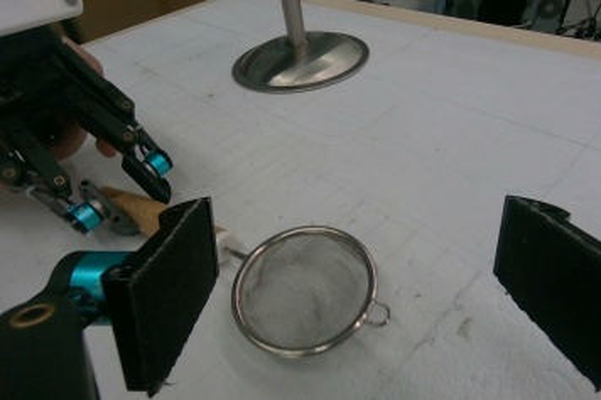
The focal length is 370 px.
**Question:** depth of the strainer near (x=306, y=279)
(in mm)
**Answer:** 193 millimeters

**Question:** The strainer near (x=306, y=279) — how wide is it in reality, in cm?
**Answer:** 7.2 centimeters

